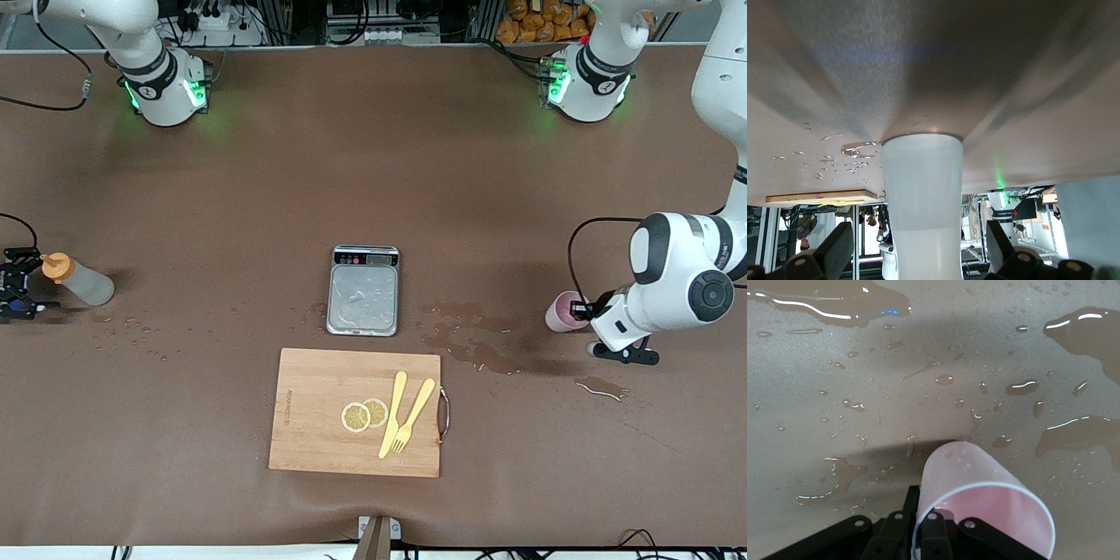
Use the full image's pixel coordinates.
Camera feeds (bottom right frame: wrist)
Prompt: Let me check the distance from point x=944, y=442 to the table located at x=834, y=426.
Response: 8.9 centimetres

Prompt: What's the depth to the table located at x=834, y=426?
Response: 17.4 centimetres

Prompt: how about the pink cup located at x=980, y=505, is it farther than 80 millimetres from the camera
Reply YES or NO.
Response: YES

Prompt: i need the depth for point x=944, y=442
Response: 19.2 centimetres

